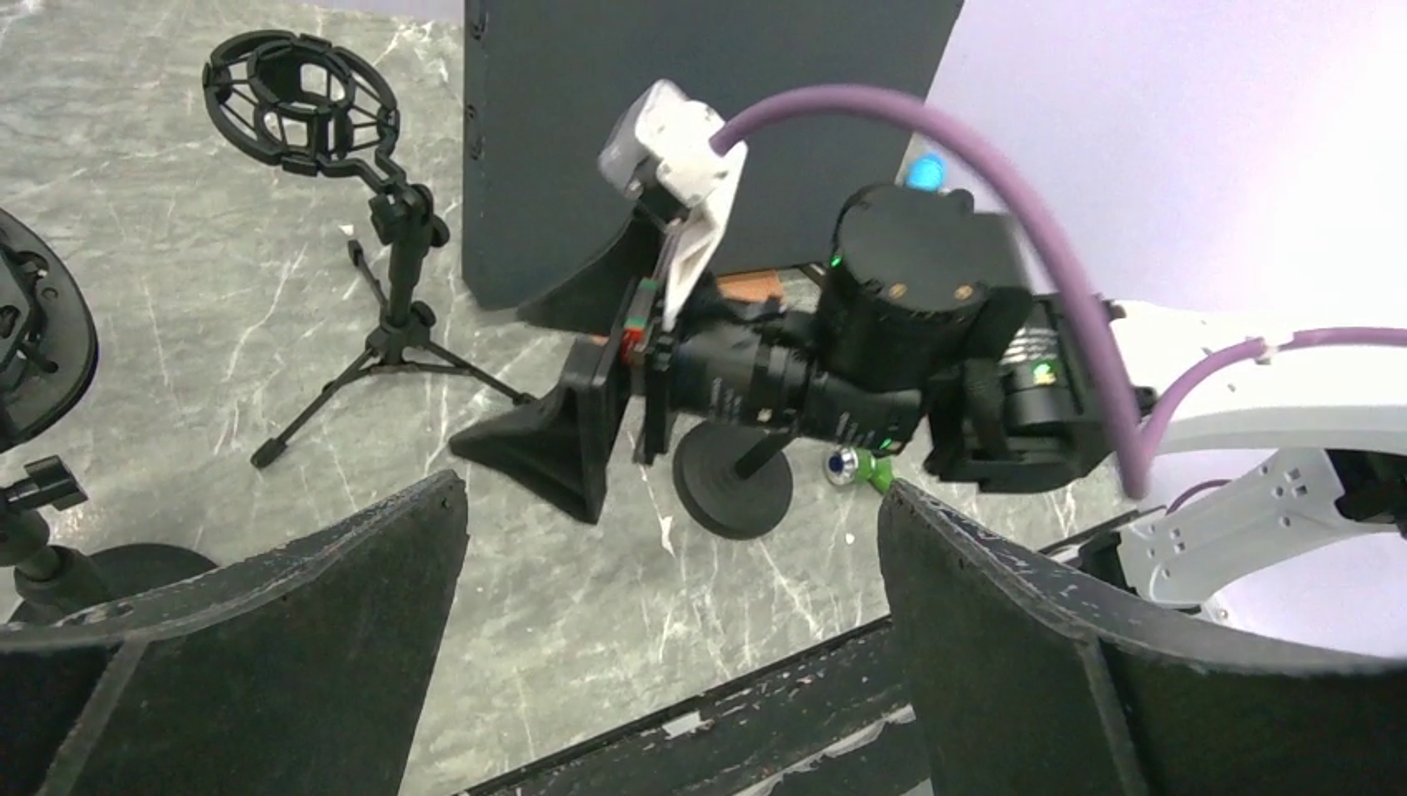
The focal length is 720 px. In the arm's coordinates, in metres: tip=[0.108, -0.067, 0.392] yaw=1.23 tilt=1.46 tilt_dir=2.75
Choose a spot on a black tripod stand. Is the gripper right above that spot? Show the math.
Black tripod stand: at (309, 128)
Going straight down, the gripper lands at: (432, 722)
Offset right in the image ~ -0.143 m
Offset up in the image ~ 0.258 m
Image right, in the arm's axes = (cos(yaw), sin(yaw)) = (cos(1.23), sin(1.23)) = (0.334, 0.942)
Image up, in the arm's axes = (-sin(yaw), cos(yaw)) = (-0.942, 0.334)
Move = offset right * image right + offset up * image up = -0.143 * (0.334, 0.942) + 0.258 * (-0.942, 0.334) = (-0.291, -0.049) m
Target = tip + move = (0.108, -0.067) + (-0.291, -0.049) = (-0.183, -0.116) m
Distance to move = sqrt((-0.291)**2 + (-0.049)**2) = 0.295 m
Lined up (within 0.02 m)? 0.295 >= 0.02, so no
